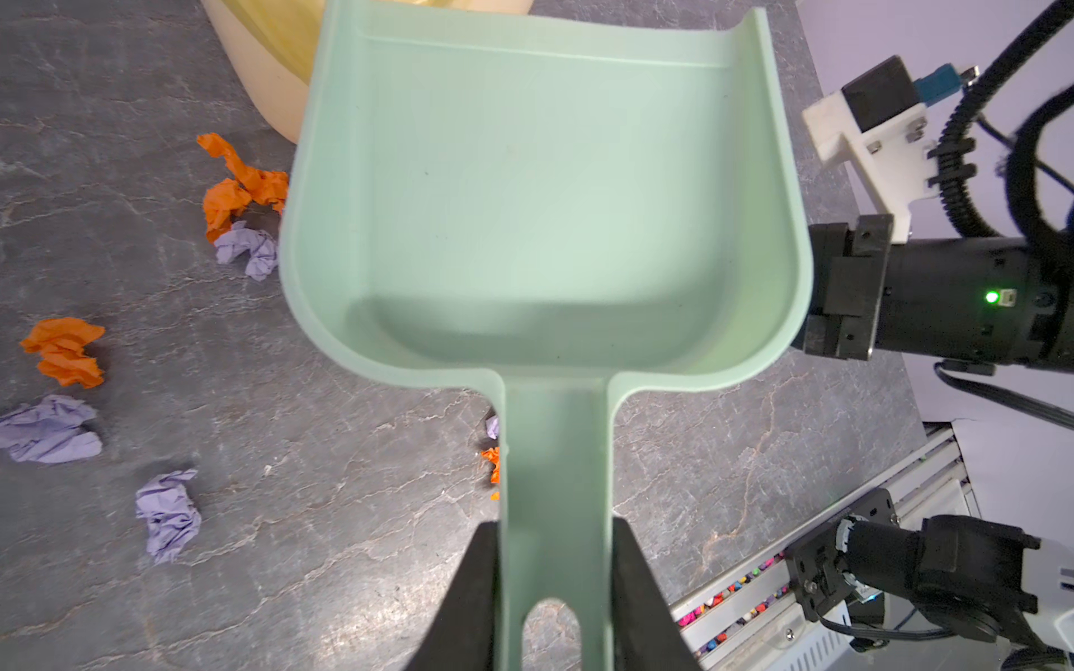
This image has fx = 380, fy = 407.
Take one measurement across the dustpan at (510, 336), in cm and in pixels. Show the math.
True span ≈ 11.8 cm
Opposite edges: (304, 332), (790, 343)
Apparent span = √((790 - 304)² + (343 - 332)²) = 486 px
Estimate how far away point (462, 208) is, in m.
0.126
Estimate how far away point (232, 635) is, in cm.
22.1
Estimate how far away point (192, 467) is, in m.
0.227
